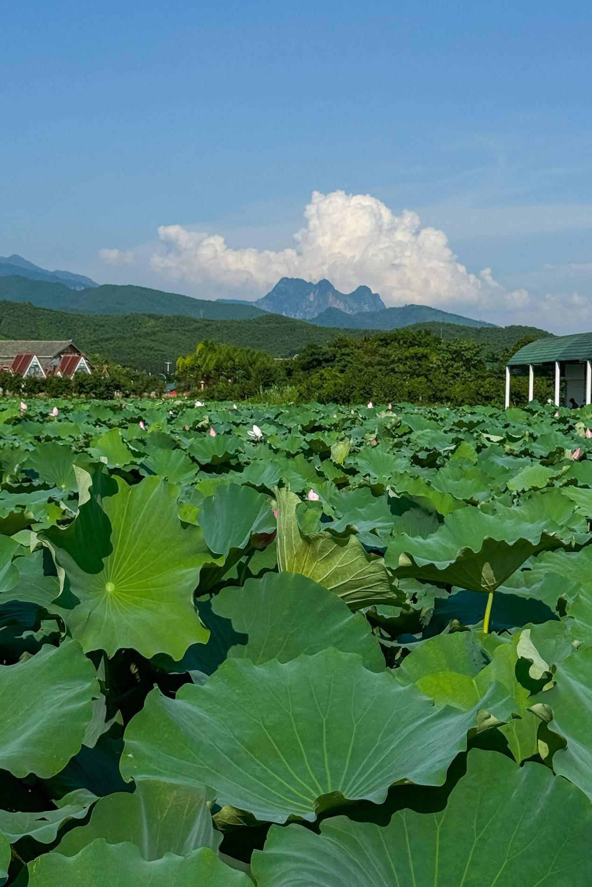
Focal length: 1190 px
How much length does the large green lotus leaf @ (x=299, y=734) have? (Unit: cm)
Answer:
About 52.0 centimeters.
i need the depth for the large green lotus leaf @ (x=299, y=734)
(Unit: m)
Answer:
About 1.624 meters.
